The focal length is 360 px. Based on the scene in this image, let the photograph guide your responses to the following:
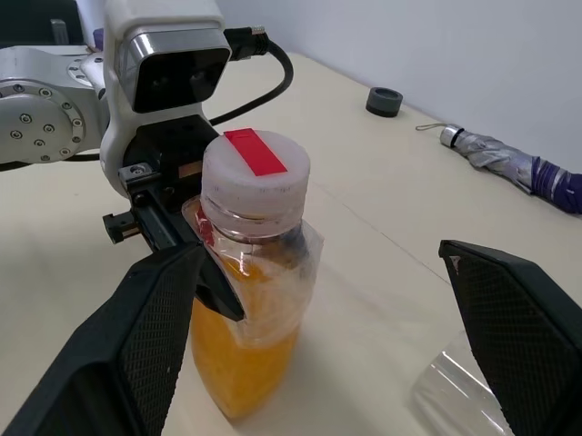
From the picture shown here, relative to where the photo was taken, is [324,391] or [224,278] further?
[324,391]

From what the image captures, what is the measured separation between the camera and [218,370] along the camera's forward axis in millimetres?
191

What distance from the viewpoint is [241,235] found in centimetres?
12.9

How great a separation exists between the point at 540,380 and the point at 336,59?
82.6cm

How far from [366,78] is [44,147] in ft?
2.227

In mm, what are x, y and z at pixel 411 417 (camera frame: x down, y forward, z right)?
(131, 235, 84)

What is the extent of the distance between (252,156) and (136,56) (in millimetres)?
58

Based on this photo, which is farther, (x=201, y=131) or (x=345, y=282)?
(x=345, y=282)

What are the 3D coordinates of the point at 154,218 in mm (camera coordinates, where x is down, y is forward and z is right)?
(-1, 160, -59)

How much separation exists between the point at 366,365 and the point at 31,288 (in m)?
0.258

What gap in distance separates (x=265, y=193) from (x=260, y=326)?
0.060 meters

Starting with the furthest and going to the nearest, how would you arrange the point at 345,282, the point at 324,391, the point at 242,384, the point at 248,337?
the point at 345,282 → the point at 324,391 → the point at 242,384 → the point at 248,337

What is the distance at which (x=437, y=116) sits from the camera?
66.5 centimetres

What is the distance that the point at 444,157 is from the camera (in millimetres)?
551

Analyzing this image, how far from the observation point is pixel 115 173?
0.627ft

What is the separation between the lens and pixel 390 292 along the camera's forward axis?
0.318 m

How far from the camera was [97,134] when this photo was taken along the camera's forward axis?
22.0 centimetres

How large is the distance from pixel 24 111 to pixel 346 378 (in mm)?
257

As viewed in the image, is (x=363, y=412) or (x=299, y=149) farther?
(x=363, y=412)

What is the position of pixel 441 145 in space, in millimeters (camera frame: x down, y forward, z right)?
(-122, 583, 256)

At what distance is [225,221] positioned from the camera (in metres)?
0.128

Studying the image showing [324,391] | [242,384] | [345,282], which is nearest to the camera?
[242,384]

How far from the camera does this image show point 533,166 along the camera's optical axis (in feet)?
1.594
